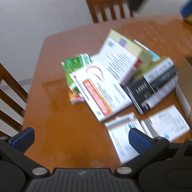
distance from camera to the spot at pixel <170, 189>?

4.4 cm

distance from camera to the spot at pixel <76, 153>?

25.3 cm

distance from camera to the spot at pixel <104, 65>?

31.7 cm

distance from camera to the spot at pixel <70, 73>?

33.6 cm

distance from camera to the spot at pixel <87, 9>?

94.8 cm

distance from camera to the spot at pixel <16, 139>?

9.5 cm

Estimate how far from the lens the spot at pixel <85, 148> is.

25.8 cm

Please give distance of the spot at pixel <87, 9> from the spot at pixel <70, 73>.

85.3 cm

